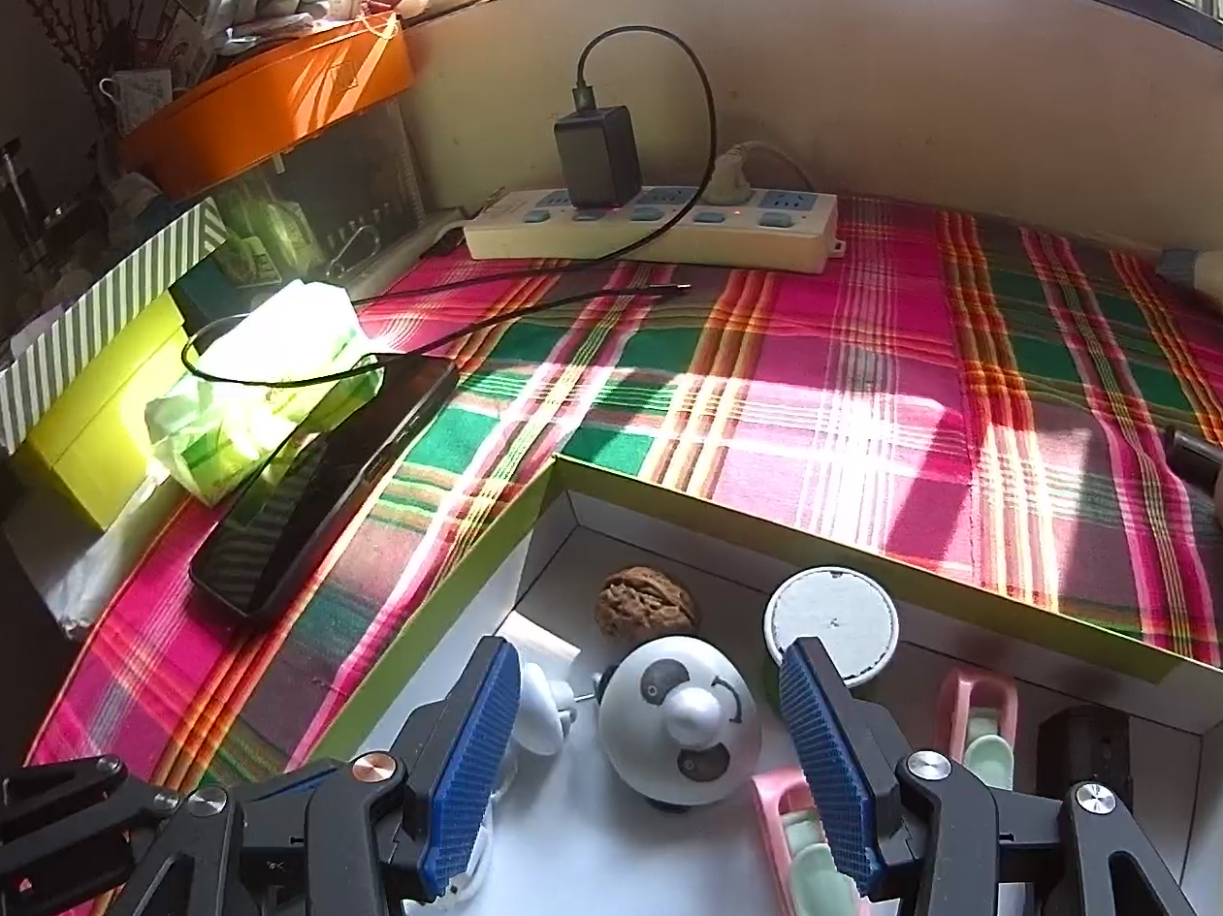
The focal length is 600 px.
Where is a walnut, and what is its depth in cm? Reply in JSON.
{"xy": [640, 604], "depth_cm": 16.2}
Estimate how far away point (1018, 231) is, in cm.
34.1
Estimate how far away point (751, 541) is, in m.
0.169
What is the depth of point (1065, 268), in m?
0.306
